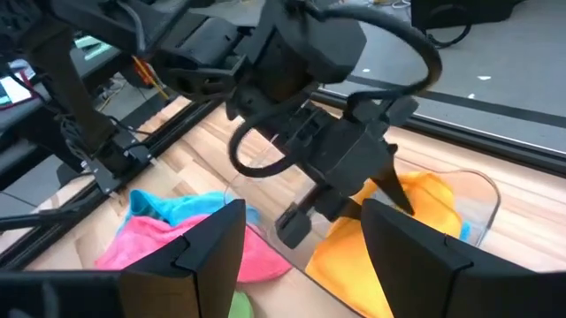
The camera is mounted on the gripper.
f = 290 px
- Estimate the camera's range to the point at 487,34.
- 188.2 cm.
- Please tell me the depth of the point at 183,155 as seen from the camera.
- 63.0 cm.
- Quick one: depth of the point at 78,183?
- 68.2 cm.
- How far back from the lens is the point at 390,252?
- 8.4 cm.
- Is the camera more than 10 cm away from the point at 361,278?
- Yes.
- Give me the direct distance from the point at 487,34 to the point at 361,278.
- 227.3 cm.
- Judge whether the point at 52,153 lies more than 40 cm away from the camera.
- Yes.
